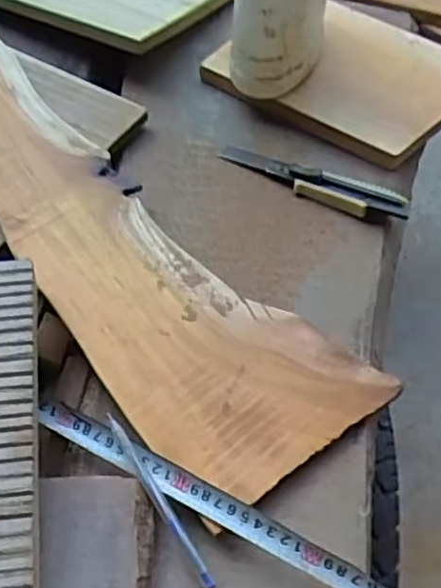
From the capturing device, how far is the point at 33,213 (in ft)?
1.91

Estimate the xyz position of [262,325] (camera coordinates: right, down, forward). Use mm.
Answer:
(33, 26, 545)

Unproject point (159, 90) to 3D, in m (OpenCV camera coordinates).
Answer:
(-0.063, -0.206, 0.714)

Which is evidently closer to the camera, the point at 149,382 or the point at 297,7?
the point at 149,382

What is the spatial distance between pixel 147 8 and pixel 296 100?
0.20m

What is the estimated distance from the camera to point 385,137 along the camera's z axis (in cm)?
67.6

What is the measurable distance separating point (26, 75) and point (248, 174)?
0.24m

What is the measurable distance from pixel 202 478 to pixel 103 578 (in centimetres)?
9.5

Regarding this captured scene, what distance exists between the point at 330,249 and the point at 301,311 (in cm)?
8.0

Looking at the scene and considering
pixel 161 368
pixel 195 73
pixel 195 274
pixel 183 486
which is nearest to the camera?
pixel 183 486

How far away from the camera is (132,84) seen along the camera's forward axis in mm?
715

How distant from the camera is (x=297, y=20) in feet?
2.13

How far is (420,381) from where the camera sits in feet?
4.18

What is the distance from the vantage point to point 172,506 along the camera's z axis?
17.98 inches

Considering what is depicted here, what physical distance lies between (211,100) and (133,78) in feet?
0.27

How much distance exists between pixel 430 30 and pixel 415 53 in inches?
2.57

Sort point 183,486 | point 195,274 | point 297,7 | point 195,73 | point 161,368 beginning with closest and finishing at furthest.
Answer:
point 183,486, point 161,368, point 195,274, point 297,7, point 195,73

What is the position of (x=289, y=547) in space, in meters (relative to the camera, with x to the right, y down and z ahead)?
(0.045, 0.165, 0.437)

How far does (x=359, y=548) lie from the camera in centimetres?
45.8

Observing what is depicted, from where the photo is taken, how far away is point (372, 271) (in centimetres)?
60.5

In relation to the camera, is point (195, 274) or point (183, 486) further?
point (195, 274)

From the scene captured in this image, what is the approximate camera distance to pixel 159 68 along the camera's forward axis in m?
0.72
